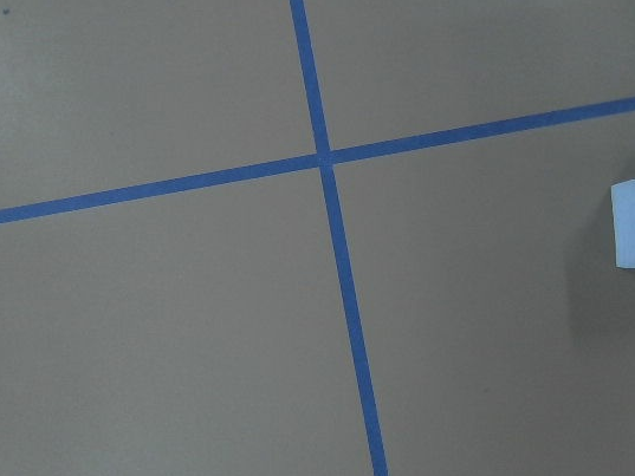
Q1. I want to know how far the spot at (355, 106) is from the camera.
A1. 16.3 inches

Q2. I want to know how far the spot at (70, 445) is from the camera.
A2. 16.3 inches

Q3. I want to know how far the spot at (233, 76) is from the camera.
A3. 16.6 inches

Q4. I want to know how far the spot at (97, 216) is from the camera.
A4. 16.6 inches

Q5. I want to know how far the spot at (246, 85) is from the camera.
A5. 16.5 inches

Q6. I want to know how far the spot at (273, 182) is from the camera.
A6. 16.3 inches

